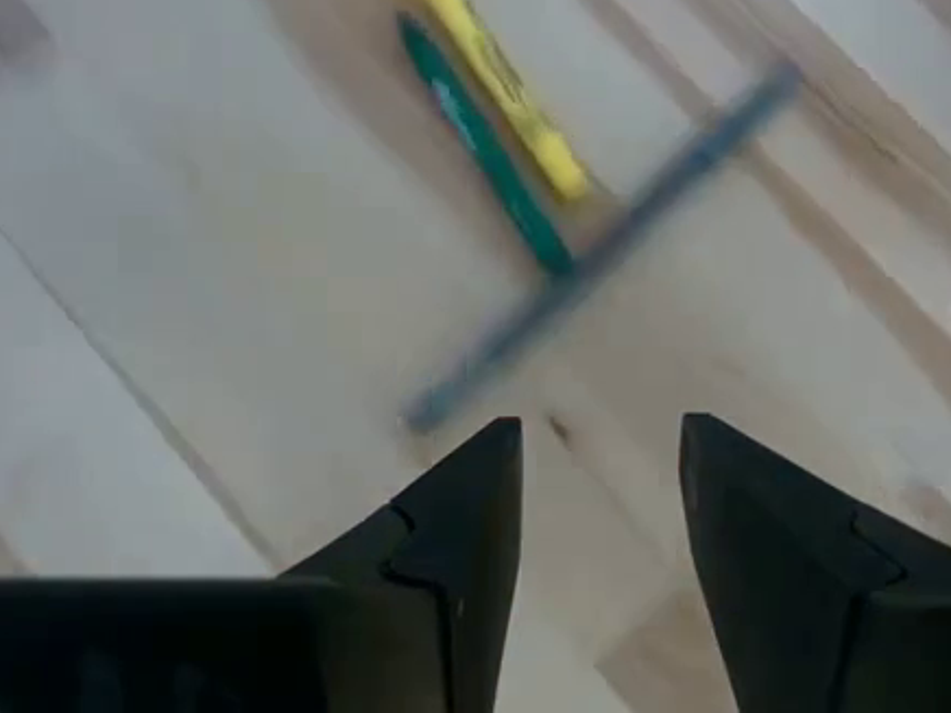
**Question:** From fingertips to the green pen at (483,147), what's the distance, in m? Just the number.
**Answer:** 0.12

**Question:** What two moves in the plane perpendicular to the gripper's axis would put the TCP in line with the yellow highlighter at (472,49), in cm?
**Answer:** left by 3 and up by 6

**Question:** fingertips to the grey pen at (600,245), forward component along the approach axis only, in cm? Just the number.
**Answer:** 10

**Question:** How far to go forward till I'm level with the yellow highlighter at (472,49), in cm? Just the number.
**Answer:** 12

